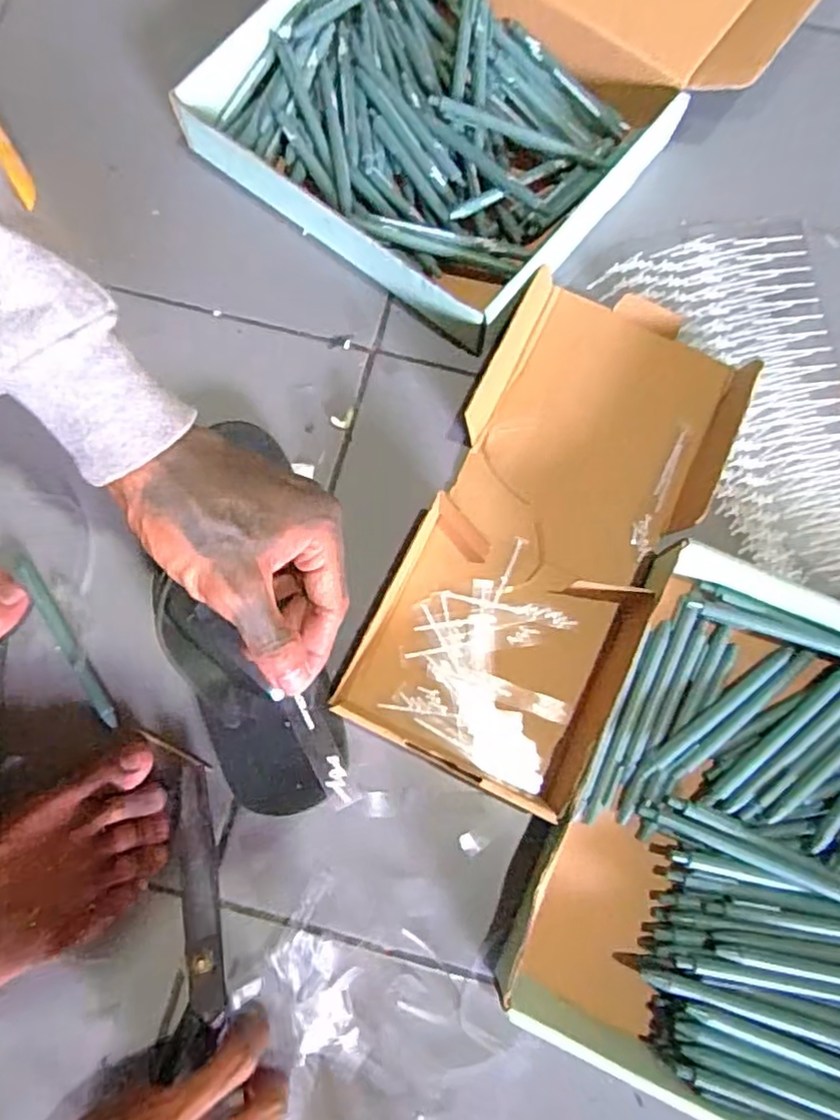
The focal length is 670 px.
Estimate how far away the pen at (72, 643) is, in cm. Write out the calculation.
Edge pixels: (17, 554), (118, 729)
True span across the line of sight ≈ 14.2 cm
Apparent span = √((118 - 17)² + (729 - 554)²) = 202 px
Distance = focal length × true span / apparent span = 670 × 14.2 / 202 = 47.1 cm
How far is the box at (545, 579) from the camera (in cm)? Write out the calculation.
Edge pixels: (654, 306), (439, 768)
True span across the line of sight ≈ 35.6 cm
Apparent span = √((654 - 439)² + (768 - 306)²) = 510 px
Distance = focal length × true span / apparent span = 670 × 35.6 / 510 = 46.8 cm
